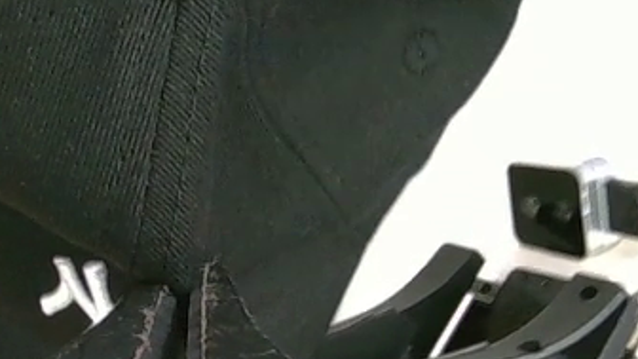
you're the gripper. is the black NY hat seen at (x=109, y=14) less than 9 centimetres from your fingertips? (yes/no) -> yes
